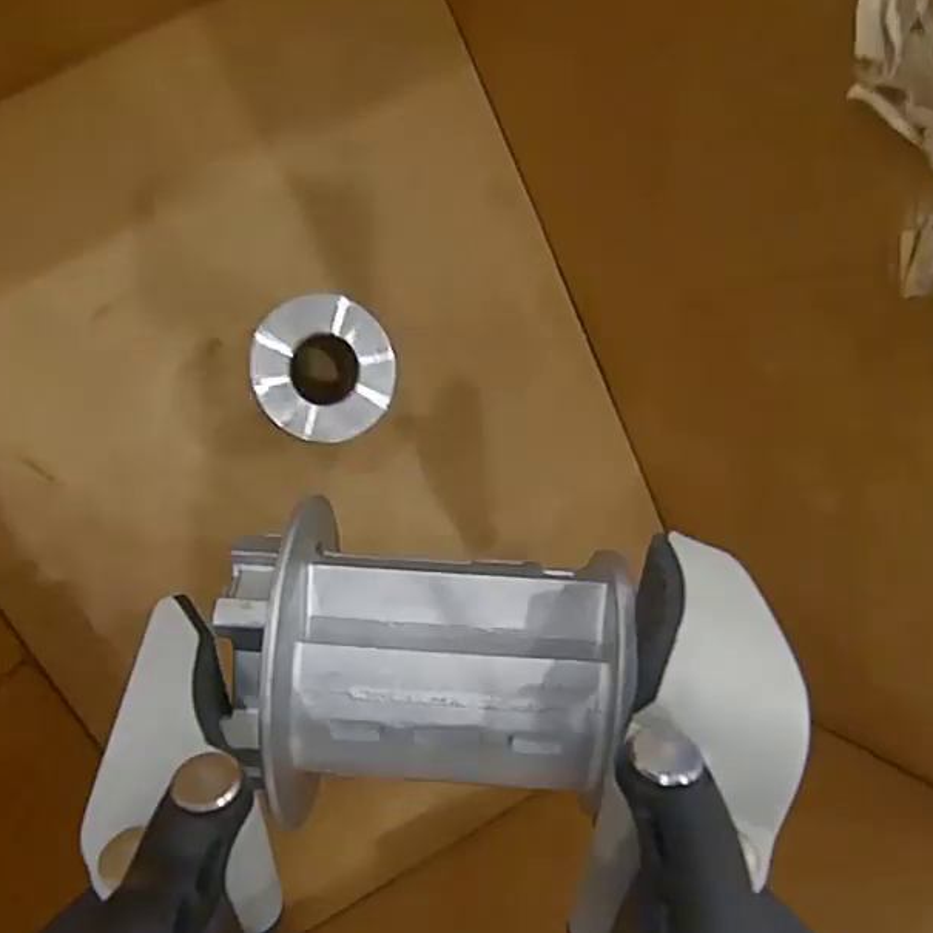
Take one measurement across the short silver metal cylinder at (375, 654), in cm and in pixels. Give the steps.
Actual size ≈ 5.9 cm
Edge pixels: (234, 668), (634, 629)
Size in the image = √((634 − 234)² + (668 − 629)²) = 402 px
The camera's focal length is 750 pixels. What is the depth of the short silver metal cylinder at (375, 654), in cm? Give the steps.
Depth = focal length × actual size ÷ size in the image = 750 × 5.9 ÷ 402 = 11.0 cm
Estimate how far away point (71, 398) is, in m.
0.235
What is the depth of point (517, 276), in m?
0.258
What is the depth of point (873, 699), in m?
0.221
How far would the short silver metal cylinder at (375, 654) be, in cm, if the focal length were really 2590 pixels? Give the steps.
Depth = focal length × actual size ÷ size in the image = 2590 × 5.9 ÷ 402 = 38.0 cm
